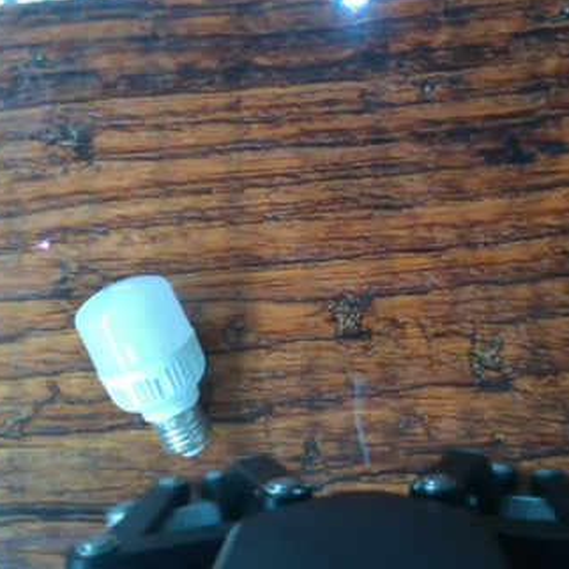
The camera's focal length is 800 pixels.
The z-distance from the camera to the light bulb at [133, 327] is 38.1 cm.
